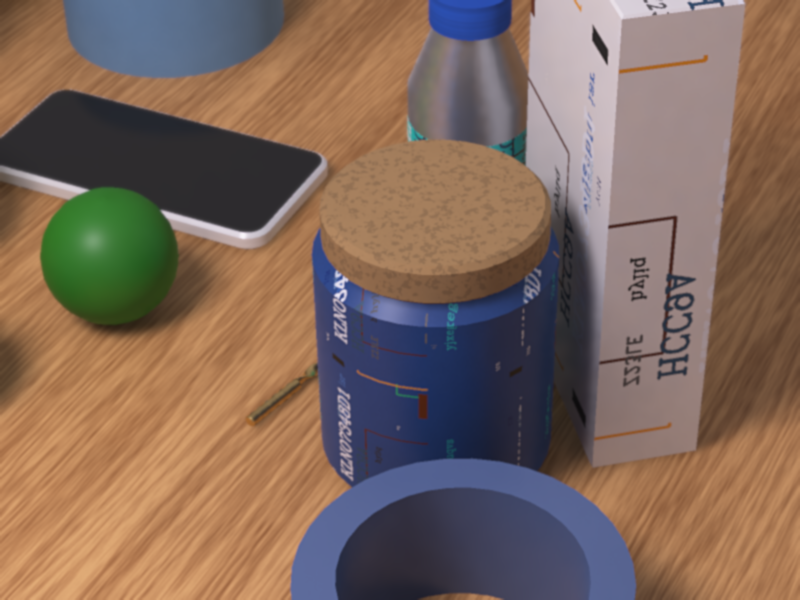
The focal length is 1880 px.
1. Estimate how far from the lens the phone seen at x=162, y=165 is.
About 805 mm
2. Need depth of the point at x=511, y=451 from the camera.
About 634 mm
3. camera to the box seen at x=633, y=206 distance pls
About 596 mm
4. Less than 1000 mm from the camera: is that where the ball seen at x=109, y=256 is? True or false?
True
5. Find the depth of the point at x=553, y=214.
About 665 mm
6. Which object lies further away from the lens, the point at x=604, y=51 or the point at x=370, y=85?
The point at x=370, y=85
